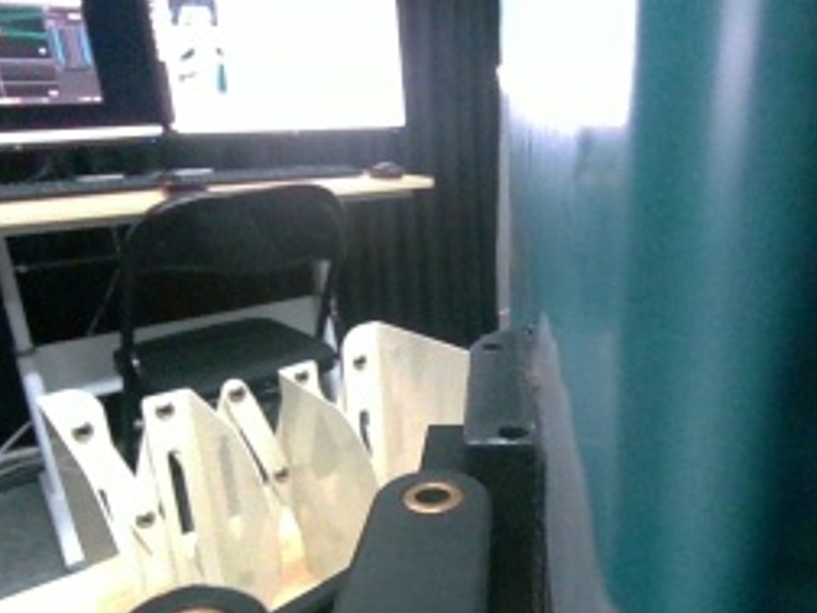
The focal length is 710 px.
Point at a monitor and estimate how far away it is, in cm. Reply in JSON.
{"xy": [277, 53], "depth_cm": 168.9}
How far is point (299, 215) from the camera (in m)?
1.283
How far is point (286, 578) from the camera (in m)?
0.450
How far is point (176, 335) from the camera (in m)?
1.505
